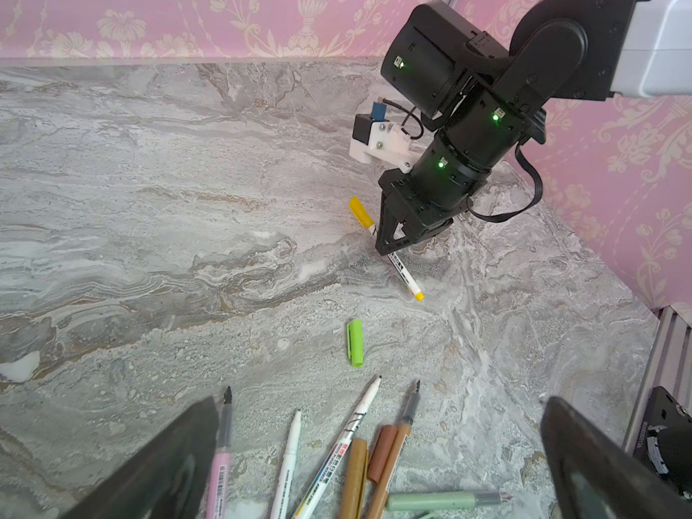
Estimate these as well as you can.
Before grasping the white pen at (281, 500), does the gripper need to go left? Yes.
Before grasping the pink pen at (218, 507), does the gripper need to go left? Yes.
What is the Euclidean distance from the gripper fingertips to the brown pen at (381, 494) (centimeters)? 22.6 centimeters.
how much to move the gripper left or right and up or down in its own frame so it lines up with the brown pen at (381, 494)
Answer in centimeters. Right 0.3 centimeters and down 20.9 centimeters.
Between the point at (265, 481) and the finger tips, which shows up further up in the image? The finger tips.
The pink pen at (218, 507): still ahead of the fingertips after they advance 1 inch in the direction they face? Yes.
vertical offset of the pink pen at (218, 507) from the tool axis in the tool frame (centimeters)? Down 17.1 centimeters.
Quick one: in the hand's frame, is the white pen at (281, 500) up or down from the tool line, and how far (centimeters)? Down 18.4 centimeters.
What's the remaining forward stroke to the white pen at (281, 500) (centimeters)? 7.1 centimeters.
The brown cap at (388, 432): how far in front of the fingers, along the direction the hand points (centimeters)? 12.4 centimeters.
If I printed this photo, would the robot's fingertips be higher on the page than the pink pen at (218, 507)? Yes.
